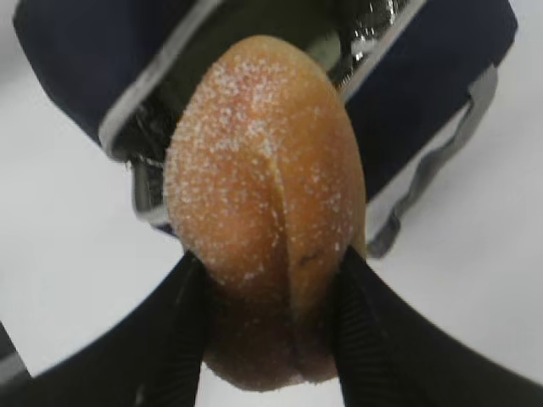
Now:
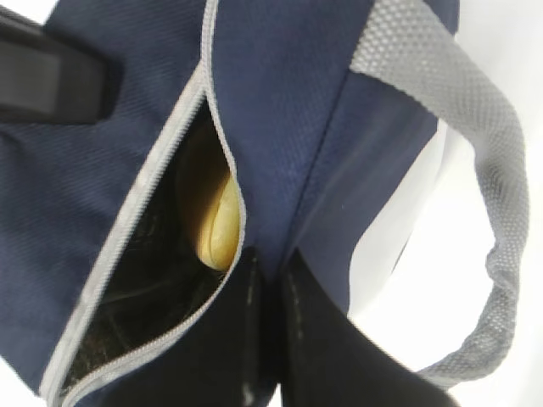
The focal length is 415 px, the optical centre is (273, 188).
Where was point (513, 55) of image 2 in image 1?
out of view
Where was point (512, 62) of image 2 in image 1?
out of view
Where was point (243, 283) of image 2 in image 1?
on the gripper
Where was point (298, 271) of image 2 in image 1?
on the gripper
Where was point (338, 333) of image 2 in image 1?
on the gripper
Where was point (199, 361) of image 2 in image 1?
on the gripper
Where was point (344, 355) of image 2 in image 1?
on the gripper
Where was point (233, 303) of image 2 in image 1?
on the gripper
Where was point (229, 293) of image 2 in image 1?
on the gripper
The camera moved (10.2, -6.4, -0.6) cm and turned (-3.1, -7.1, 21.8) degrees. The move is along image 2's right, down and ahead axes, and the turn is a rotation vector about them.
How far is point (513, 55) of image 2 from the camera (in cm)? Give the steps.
In image 1: out of view, so can't triangulate
Depth ≈ 32.5 cm
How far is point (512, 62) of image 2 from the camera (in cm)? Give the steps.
In image 1: out of view, so can't triangulate
Depth ≈ 32.5 cm
